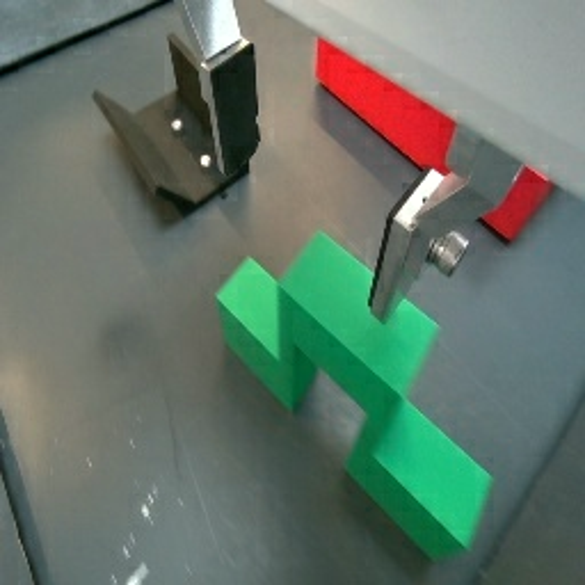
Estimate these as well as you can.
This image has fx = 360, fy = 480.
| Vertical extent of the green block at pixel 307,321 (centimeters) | 10.0 |
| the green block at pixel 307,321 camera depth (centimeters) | 15.2 |
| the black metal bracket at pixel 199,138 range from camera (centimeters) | 33.6 |
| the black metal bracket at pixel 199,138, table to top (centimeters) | 14.6 |
